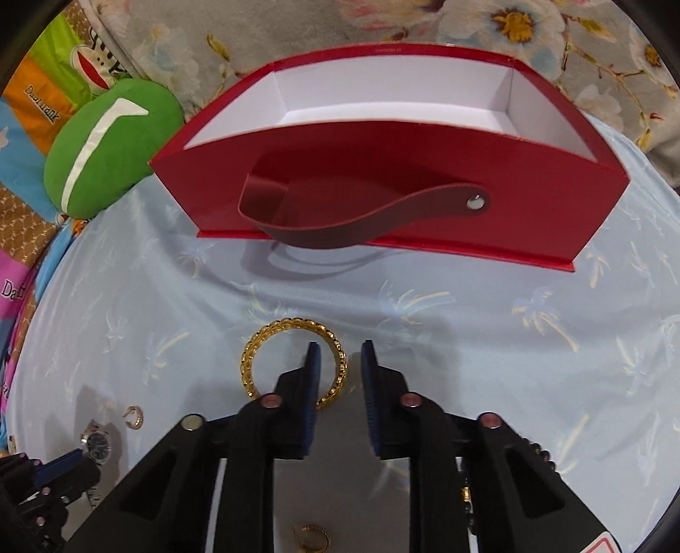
is there a red box here
(yes/no)
yes

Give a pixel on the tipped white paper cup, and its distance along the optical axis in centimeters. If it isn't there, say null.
null

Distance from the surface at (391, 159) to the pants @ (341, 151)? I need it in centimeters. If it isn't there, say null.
null

